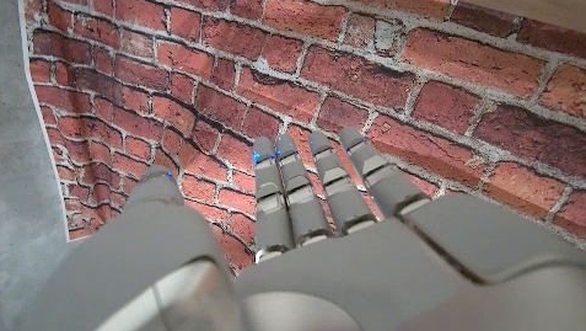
> Quick sanity check: pixel x=433, y=68 more than 30 centimetres out from the camera? Yes or no?
yes
> Quick sanity check: pixel x=60, y=207 more than 220 centimetres out from the camera? Yes or no?
no
> Quick sanity check: pixel x=1, y=96 more than 51 centimetres out from the camera? Yes or no?
yes
